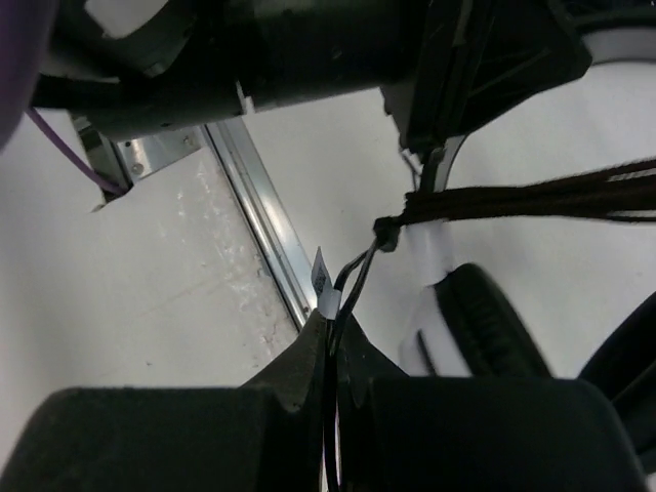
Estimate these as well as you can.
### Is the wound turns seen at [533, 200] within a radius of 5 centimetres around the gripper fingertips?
no

